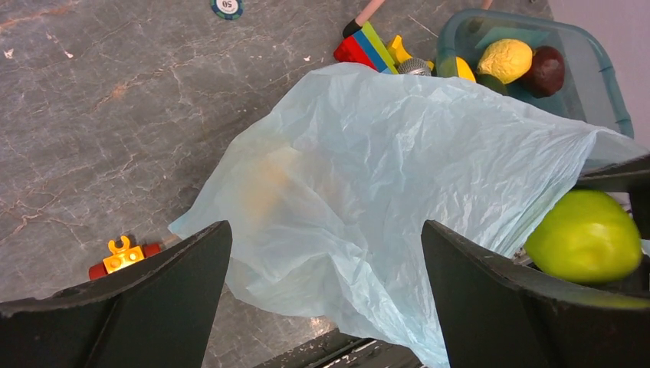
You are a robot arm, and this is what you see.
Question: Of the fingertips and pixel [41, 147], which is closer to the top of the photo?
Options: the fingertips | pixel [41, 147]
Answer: pixel [41, 147]

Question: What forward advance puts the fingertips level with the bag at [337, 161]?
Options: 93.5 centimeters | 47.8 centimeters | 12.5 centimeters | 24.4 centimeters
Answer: 12.5 centimeters

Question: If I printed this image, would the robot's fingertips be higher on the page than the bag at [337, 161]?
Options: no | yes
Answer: no

